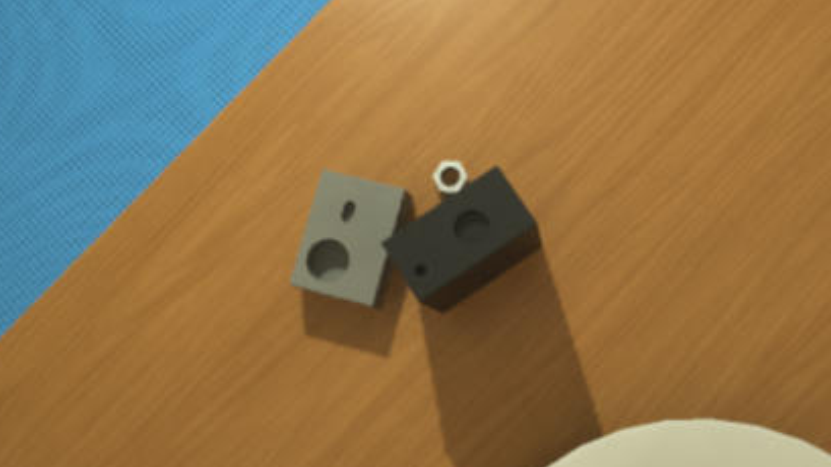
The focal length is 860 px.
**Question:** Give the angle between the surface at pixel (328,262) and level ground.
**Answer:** 1 deg

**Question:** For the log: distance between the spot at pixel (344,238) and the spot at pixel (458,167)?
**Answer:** 2.8 inches

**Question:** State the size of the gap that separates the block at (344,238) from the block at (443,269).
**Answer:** 0.3 inches

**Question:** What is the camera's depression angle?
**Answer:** 76 deg

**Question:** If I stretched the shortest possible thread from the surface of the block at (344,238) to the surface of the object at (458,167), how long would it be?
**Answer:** 0.6 inches

